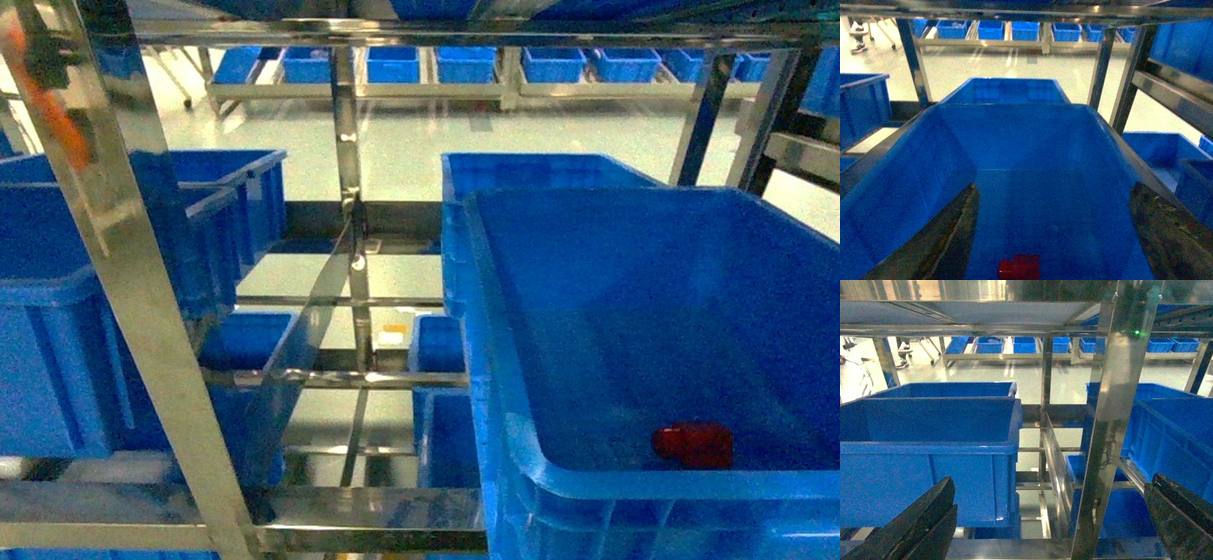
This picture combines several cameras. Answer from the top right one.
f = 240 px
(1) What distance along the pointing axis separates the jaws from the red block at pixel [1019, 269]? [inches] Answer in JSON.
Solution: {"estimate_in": 4.3}
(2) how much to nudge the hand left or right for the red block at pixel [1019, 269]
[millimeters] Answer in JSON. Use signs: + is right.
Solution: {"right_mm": -23}
